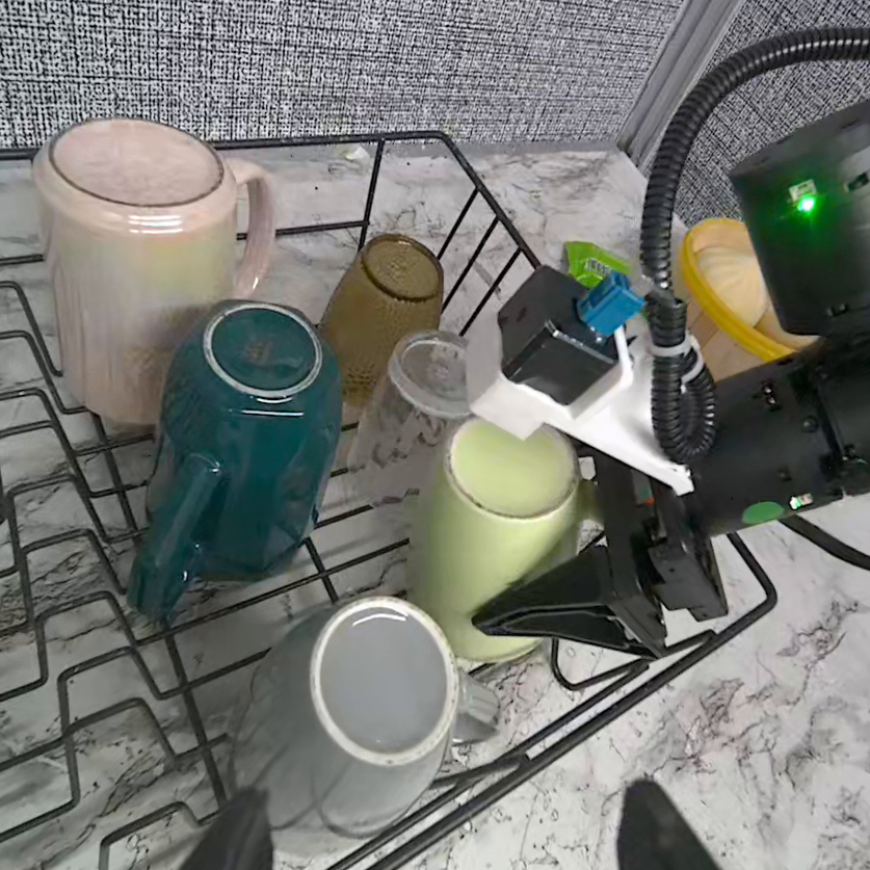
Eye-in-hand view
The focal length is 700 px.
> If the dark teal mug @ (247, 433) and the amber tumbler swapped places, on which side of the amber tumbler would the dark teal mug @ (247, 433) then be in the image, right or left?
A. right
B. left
A
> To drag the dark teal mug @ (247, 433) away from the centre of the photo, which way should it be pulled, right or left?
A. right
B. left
B
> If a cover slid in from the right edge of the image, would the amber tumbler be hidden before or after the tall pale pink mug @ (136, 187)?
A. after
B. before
B
